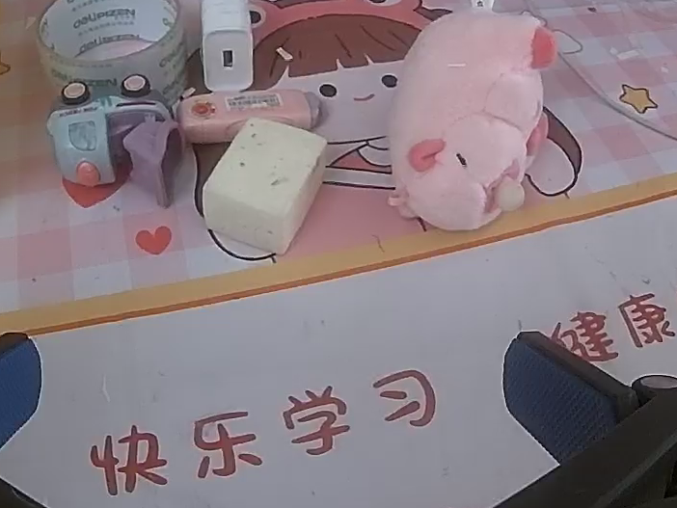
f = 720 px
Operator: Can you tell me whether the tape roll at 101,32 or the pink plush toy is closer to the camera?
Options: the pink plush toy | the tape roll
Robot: the pink plush toy
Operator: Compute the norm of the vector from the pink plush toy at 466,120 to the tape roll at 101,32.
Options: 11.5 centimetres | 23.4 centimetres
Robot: 23.4 centimetres
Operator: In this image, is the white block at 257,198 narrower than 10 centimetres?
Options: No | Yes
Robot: Yes
